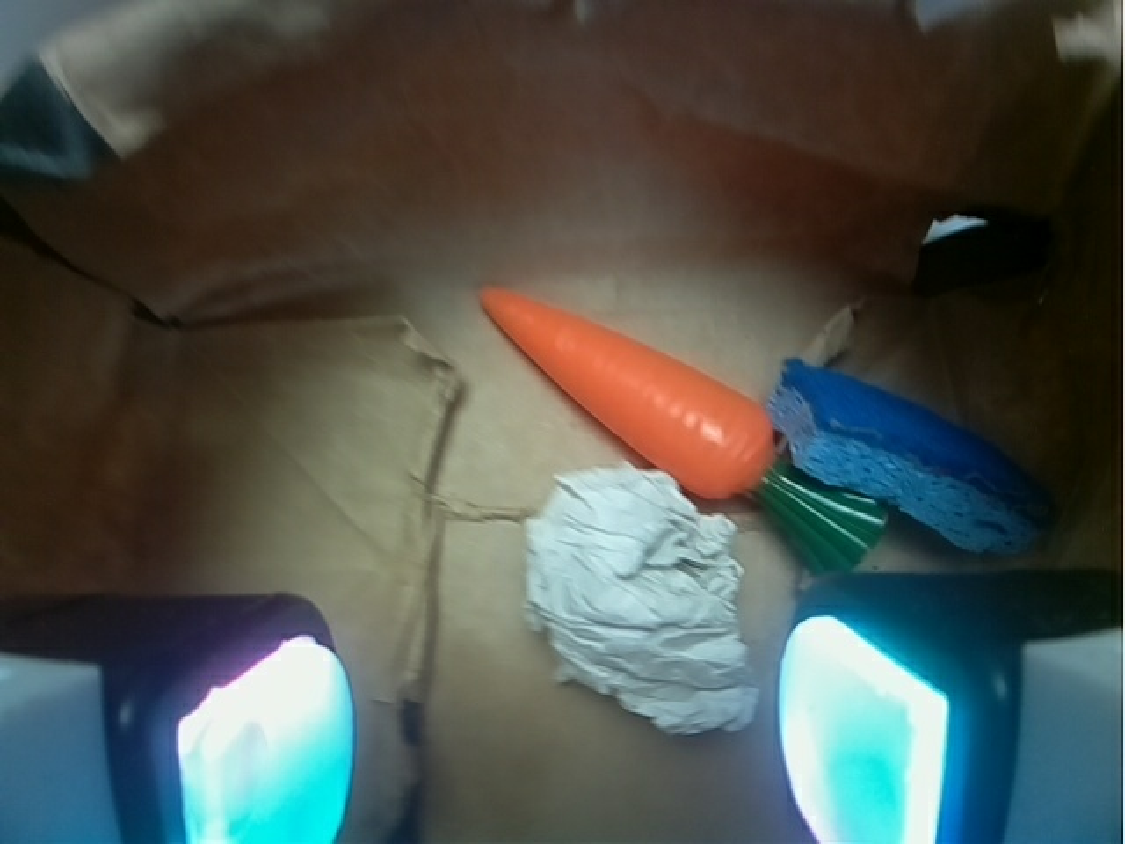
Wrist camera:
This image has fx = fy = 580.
Q1. Quick check: width of the carrot, in centimeters? Answer in JSON.
A1. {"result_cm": 2.4}

Q2. Quick check: width of the white paper, in centimeters? Answer in JSON.
A2. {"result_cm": 4.9}

Q3. How long is the carrot at its longest point, in centimeters? Answer in JSON.
A3. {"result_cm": 8.3}

Q4. So which is further, the carrot or the white paper? Answer in JSON.
A4. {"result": "carrot"}

Q5. What distance is there between the carrot @ x=635, y=392 and the white paper @ x=638, y=595, in centimeters? Answer in JSON.
A5. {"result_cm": 5.6}

